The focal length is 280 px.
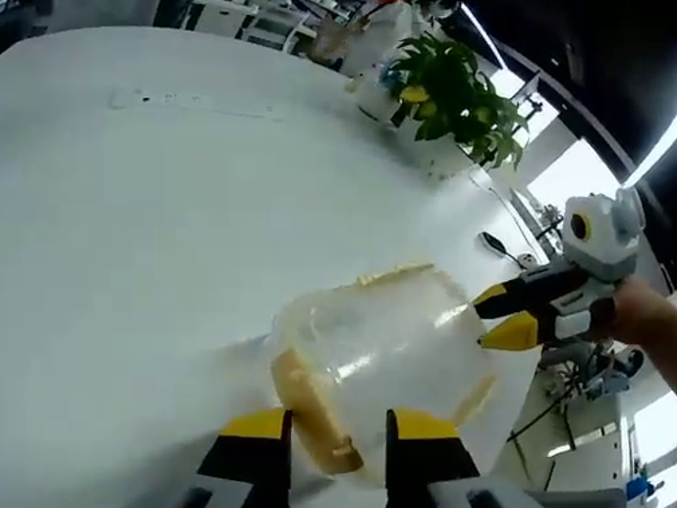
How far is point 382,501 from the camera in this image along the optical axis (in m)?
0.149

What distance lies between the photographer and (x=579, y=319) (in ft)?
0.504

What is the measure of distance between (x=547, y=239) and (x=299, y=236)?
3.258m

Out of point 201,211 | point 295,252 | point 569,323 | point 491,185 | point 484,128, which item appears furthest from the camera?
point 491,185

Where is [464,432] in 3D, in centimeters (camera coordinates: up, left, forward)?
(-18.5, -13.4, 23.5)

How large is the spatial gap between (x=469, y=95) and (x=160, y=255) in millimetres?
611

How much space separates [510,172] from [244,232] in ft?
16.945

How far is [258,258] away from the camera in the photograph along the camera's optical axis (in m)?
0.233

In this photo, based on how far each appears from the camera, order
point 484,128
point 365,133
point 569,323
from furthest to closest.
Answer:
1. point 365,133
2. point 484,128
3. point 569,323

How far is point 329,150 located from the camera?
440mm

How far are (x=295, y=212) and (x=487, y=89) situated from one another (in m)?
0.524

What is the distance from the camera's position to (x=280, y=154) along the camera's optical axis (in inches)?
13.96

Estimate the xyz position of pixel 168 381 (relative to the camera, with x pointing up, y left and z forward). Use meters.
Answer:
(-0.074, 0.103, 0.136)

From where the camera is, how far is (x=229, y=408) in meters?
0.147

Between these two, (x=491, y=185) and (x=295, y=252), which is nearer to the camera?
(x=295, y=252)

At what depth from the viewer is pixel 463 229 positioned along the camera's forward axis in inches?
22.75

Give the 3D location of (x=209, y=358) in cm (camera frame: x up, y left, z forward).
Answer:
(-6.6, 8.3, 16.0)

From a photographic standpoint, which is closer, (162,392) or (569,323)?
(162,392)

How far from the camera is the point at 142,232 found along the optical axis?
0.184m

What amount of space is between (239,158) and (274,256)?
5.53 inches

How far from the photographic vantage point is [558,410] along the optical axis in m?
2.052

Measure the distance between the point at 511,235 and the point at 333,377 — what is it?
102.6 cm

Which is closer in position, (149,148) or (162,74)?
(149,148)
